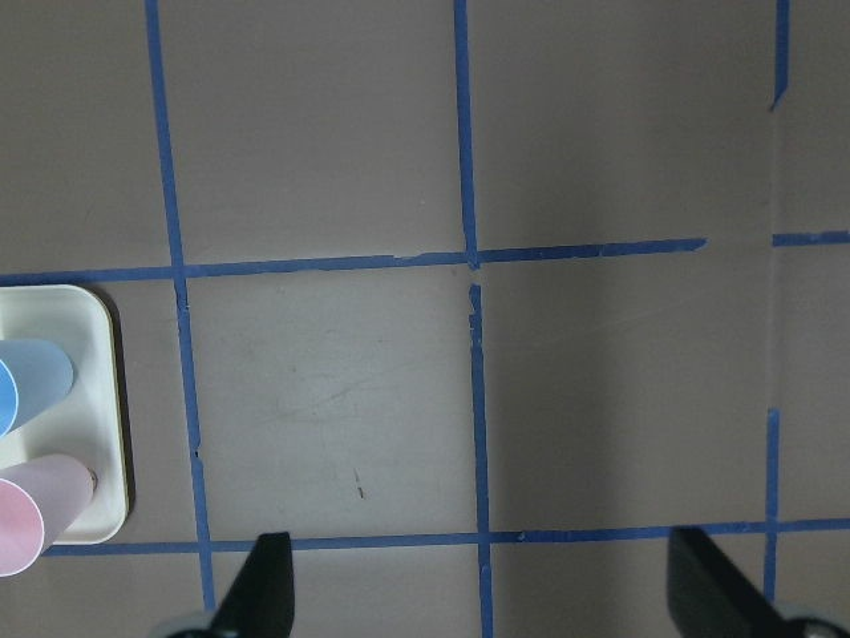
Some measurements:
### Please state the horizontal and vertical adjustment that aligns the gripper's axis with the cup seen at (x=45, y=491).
Move the gripper 30.1 centimetres to the left and 10.3 centimetres down.

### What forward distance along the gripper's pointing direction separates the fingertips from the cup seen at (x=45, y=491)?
The cup seen at (x=45, y=491): 28.7 centimetres.

